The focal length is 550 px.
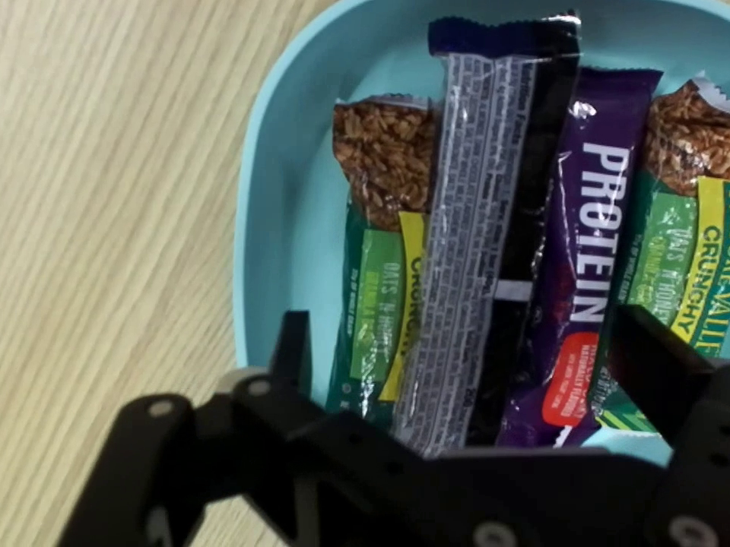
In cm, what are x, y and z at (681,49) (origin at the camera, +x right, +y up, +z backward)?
(10.0, 7.1, -17.7)

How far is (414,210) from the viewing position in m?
0.181

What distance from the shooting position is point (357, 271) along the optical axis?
18.6cm

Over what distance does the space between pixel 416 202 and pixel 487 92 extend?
4.0 cm

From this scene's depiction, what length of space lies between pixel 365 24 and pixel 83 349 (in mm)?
167

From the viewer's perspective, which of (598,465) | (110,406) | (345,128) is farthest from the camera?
(110,406)

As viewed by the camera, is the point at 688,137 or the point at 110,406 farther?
the point at 110,406

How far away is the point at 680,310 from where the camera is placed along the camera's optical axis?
18.4 cm

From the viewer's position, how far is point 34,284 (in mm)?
218

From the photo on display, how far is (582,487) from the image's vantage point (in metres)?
0.087

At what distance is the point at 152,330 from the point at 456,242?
0.130m

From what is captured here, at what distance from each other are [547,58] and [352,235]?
0.080 meters

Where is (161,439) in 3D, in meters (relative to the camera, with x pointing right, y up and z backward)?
(-0.035, -0.029, -0.096)

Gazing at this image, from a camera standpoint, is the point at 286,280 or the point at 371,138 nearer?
the point at 371,138

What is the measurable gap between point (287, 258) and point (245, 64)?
72mm

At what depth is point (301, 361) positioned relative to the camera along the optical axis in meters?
0.127

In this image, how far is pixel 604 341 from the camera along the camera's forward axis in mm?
184

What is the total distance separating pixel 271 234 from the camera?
7.85 inches

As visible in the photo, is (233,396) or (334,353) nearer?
(233,396)

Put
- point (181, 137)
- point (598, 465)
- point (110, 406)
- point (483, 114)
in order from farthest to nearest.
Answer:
point (110, 406) > point (181, 137) > point (483, 114) > point (598, 465)

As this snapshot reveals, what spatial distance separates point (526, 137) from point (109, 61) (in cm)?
14.8

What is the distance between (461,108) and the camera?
0.161m

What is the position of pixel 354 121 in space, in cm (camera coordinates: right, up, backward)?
(-0.3, 5.0, -18.0)
